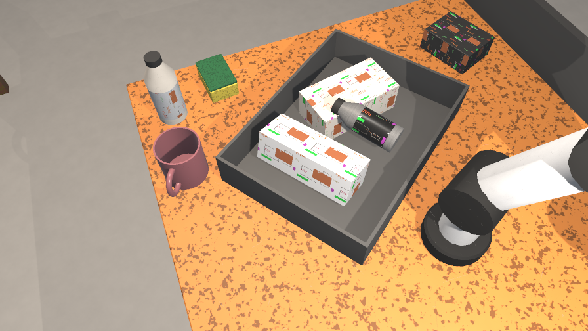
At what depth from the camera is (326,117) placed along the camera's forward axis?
0.827 m

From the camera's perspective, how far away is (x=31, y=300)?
143.7cm

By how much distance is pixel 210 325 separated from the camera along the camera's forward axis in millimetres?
690

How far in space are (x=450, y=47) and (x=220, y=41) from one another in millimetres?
1376

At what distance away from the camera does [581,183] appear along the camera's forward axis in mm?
451

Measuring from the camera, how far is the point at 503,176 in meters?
0.558

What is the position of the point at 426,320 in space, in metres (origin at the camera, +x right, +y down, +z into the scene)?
(0.204, 0.238, 0.688)

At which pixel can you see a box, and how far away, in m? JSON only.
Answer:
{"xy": [312, 158], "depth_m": 0.762}

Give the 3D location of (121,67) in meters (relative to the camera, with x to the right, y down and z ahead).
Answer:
(-0.782, -0.444, 2.018)

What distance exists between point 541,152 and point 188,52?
1.809 m

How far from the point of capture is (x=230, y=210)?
0.800 m

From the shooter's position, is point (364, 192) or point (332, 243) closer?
point (332, 243)

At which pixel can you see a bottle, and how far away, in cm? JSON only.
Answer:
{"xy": [164, 89], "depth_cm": 82.8}

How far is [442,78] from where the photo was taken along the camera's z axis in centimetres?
87.3

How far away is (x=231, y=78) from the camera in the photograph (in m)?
0.925

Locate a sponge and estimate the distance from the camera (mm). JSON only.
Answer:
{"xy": [217, 78], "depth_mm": 926}

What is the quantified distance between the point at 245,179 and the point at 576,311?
22.16 inches

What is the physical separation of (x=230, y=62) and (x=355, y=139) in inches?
13.68

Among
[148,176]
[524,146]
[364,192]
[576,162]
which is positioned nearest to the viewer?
[576,162]

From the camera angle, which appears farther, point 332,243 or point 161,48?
point 161,48
